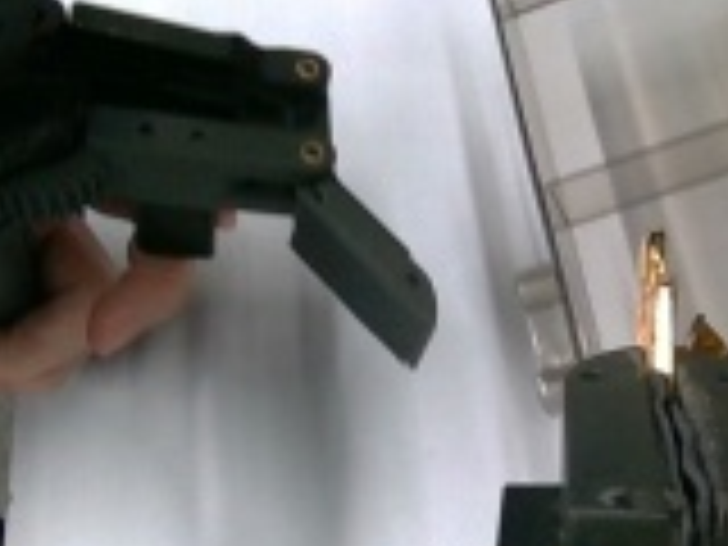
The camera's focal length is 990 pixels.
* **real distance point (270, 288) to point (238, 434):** 0.05m.
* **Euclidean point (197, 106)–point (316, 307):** 0.08m.
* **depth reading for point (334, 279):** 0.23m.
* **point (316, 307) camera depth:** 0.30m.
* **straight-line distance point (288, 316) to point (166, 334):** 0.04m.
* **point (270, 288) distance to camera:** 0.31m.
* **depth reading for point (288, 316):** 0.30m.
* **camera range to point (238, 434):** 0.29m.
